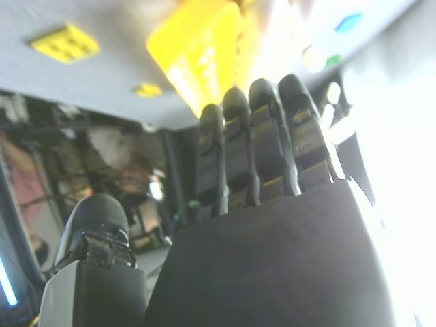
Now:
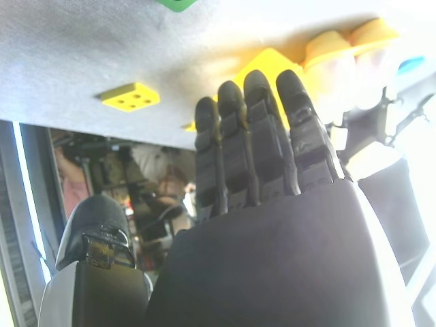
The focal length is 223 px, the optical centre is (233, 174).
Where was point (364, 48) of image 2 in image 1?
out of view
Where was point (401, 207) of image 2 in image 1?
[353, 170]
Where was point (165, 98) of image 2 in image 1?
[105, 47]
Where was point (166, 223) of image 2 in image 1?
[133, 212]
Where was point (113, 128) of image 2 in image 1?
[53, 88]
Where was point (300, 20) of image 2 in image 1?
out of view
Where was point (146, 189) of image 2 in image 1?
[108, 177]
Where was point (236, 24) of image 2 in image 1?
out of view
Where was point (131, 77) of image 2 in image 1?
[63, 17]
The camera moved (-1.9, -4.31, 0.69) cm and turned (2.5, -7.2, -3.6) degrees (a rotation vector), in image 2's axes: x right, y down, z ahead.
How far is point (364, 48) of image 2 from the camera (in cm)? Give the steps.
In image 1: out of view, so can't triangulate
Depth by eye ≈ 17.2 cm
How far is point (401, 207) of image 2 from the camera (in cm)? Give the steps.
In image 1: (353, 170)
Lens distortion: small
Corrected for the turn = (353, 170) rotated by (-2.5, 7.2, 3.6) degrees = (392, 189)
Disparity in y = 189 − 207 = -18 px
Pixels from centre = 189 − 174 = 15 px
Depth = (focal length × move down − pixels from centre × move ahead) / disparity = (223 × (-4.31) − 15 × 0.69) / (-18) = (-961.13 − 10.35) / (-18) = -971.48 / (-18) = 54.0 cm
